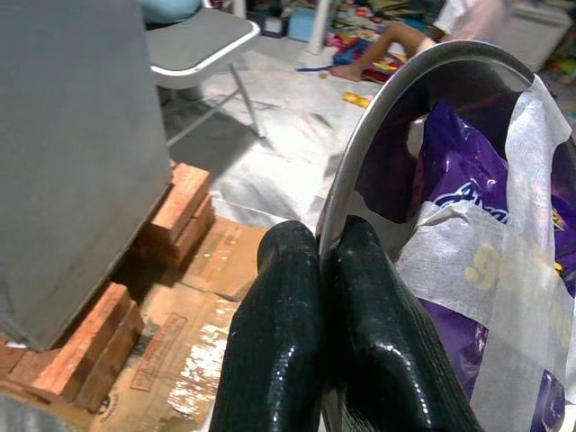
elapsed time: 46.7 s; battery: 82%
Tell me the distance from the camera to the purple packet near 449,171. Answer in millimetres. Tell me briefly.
Somewhere near 122 millimeters.

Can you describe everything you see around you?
My black gripper is holding the rim of a shiny metal container with purple packets and strips of whitish tape or paper in it. To the left, a large grey object is raised on reddish bricks, with flattened cardboard on the floor beside it. Further back there's a folding chair on a pale tiled floor, and a person's bare leg near some colourful clutter.

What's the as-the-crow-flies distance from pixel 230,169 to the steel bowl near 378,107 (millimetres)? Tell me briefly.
Close to 1117 millimeters.

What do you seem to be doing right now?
I seem to be gripping a metal container of packets by its rim, perhaps to carry it.

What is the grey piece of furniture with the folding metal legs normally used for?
Sitting on

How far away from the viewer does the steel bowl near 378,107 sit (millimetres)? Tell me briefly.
Approximately 92 millimeters.

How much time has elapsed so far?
46.7 seconds

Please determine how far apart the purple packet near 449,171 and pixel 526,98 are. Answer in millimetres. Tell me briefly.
roughly 53 millimeters

